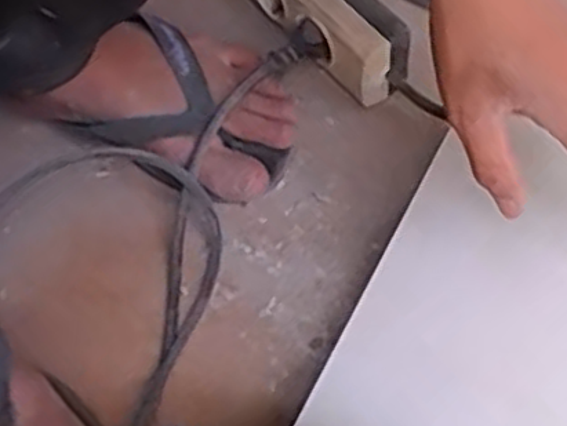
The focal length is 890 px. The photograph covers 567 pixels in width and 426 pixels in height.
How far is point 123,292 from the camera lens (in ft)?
1.905

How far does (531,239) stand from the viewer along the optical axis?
1.624 feet

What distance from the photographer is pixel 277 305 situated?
56.1 cm

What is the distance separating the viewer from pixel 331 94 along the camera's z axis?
62.9 centimetres

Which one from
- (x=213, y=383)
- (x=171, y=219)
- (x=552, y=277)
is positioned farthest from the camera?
(x=171, y=219)

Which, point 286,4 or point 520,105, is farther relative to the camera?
point 286,4

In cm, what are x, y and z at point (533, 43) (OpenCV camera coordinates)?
(10.7, -7.3, 37.1)

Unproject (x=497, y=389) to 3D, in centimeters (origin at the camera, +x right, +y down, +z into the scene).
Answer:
(11.3, 9.4, 47.0)

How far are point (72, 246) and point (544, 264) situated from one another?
0.305m

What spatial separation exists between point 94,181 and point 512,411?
318mm

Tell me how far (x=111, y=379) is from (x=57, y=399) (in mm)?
34

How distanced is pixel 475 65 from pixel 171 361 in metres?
0.271

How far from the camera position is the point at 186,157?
1.875 ft

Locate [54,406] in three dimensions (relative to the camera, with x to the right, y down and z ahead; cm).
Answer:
(-12.6, 10.6, 52.1)

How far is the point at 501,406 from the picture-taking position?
46.7 centimetres

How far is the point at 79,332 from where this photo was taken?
57.4 centimetres

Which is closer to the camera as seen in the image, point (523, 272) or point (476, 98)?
point (476, 98)

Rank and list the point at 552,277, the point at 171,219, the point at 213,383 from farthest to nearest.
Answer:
the point at 171,219 > the point at 213,383 > the point at 552,277

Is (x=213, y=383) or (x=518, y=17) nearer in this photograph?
(x=518, y=17)

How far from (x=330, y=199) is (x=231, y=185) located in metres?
0.066

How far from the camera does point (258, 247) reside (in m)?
0.580

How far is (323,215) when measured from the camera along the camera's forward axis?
0.585m

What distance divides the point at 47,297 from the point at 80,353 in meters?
0.048
